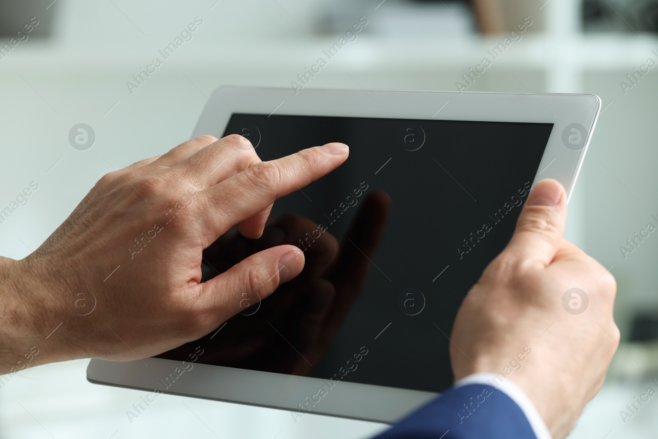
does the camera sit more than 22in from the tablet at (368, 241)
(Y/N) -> N
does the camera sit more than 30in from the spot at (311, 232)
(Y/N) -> N
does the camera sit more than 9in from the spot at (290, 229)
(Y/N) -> Y
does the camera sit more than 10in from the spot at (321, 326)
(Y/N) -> Y
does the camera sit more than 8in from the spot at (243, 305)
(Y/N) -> Y
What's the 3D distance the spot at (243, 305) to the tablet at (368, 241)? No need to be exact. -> Around 7cm.
